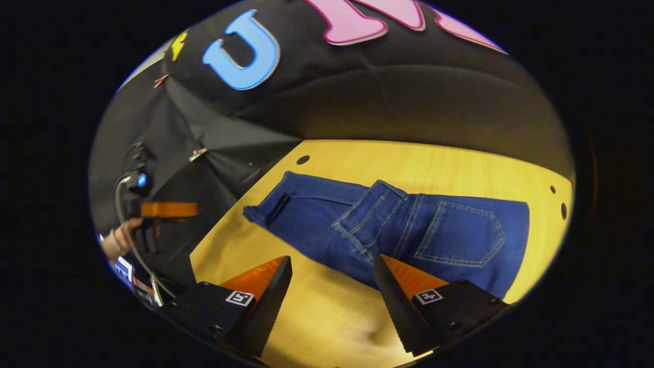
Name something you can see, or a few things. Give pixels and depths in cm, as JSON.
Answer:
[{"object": "pale wooden table", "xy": [459, 163], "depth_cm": 28.4}]

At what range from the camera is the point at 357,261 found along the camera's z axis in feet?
0.768

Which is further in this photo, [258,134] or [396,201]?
[258,134]

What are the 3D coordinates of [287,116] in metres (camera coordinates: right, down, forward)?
(-0.145, -0.291, 0.527)

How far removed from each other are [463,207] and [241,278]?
1.024 ft

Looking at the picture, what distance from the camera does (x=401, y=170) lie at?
1.156ft

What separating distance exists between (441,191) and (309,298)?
33.4 cm

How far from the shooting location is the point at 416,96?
0.253 m

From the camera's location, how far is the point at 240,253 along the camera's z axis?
0.365 metres

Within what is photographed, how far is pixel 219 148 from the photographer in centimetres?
75.4

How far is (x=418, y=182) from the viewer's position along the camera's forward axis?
1.016 ft

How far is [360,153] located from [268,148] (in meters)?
0.516

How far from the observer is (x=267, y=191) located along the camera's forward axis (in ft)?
1.741

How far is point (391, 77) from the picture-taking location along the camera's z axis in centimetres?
23.9

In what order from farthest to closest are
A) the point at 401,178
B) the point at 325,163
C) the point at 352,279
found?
1. the point at 325,163
2. the point at 401,178
3. the point at 352,279

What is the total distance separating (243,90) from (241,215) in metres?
0.515

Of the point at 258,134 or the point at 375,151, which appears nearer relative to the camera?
the point at 375,151

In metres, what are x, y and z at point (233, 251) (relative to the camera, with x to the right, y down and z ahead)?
(-0.271, 0.206, 0.378)
